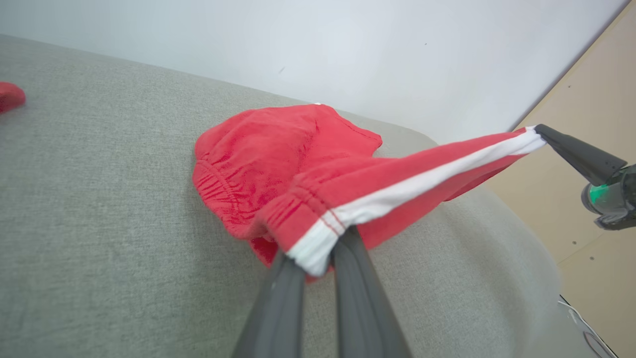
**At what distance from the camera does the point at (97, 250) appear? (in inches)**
4.9 inches

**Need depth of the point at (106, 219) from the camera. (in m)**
0.137 meters

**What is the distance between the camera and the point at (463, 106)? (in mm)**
966 millimeters

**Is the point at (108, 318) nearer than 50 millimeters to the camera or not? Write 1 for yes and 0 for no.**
0

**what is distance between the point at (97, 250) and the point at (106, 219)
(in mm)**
20 millimeters

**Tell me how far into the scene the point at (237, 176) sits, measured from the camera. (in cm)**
16.2 centimeters

